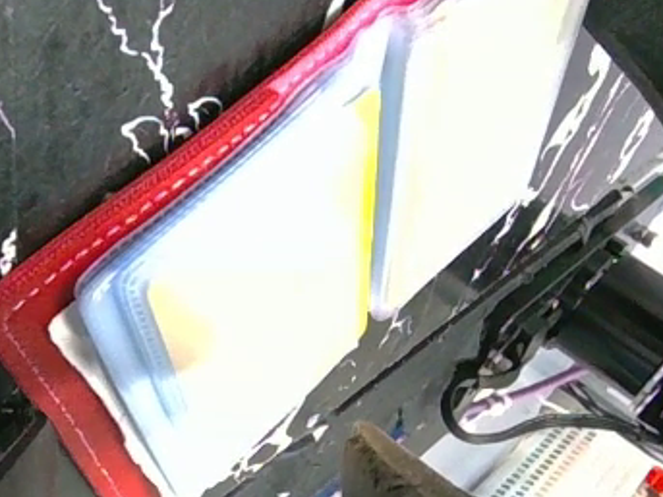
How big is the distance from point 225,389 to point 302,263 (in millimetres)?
30

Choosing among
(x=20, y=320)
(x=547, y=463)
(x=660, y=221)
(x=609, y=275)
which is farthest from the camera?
(x=547, y=463)

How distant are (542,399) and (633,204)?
0.118 m

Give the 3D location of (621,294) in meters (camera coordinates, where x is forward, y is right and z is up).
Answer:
(0.447, 0.144, -0.025)

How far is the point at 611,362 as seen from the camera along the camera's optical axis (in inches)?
17.70

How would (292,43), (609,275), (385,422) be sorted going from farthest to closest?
(609,275)
(385,422)
(292,43)

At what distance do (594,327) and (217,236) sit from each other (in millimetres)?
352

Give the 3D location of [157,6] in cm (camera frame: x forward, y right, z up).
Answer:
(10.8, -2.3, 3.1)

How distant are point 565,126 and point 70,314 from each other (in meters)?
0.213

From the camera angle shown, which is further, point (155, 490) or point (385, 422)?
point (385, 422)

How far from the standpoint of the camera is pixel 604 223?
0.457 m

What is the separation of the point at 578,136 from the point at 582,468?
1.865 ft

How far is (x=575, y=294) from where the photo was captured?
1.468 ft

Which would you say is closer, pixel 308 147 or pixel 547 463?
pixel 308 147

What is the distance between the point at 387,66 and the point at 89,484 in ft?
0.334

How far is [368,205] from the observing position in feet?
0.576

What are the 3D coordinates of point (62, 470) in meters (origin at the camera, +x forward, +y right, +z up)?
(0.157, -0.053, -0.044)

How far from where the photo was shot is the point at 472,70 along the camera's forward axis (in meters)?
0.175

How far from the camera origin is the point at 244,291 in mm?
153

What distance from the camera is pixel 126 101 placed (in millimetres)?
113

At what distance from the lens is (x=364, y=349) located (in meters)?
0.267

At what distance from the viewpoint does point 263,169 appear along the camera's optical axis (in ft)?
0.444
